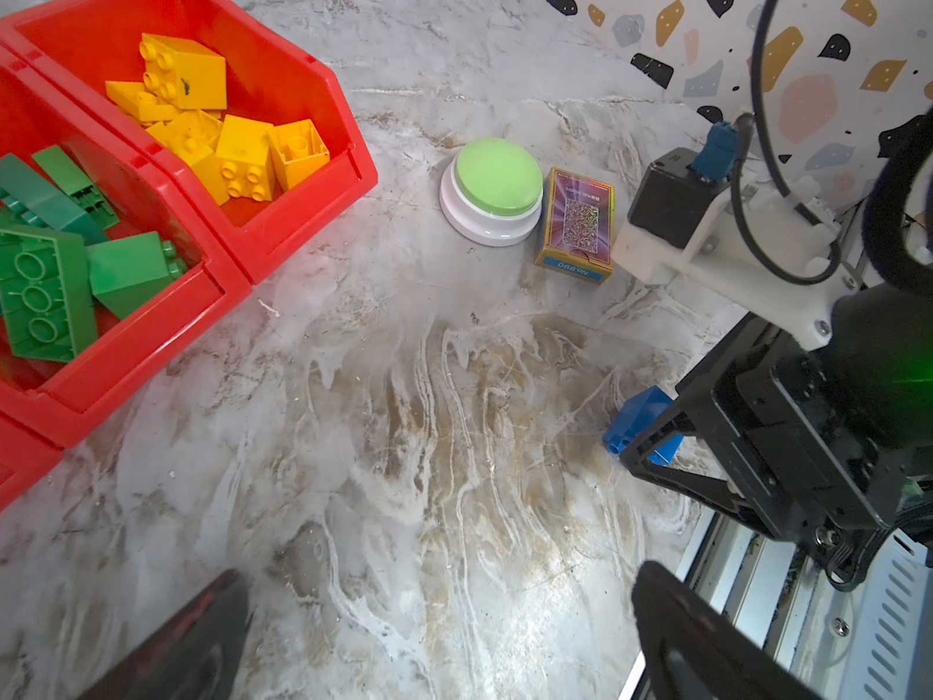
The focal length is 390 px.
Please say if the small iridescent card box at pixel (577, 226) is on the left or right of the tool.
Right.

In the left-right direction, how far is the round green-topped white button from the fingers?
About 5.1 cm to the right, I think.

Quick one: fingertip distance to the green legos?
Distance is 25.4 cm.

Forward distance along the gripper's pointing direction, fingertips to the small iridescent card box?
About 27.2 cm along the axis.

